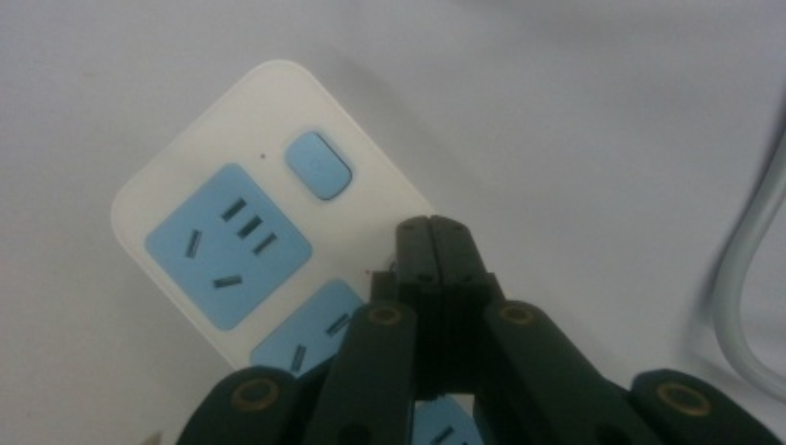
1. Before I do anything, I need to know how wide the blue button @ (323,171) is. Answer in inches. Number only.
0.4
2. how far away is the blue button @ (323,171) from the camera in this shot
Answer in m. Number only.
0.108
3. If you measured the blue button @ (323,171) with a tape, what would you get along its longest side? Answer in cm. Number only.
1.8
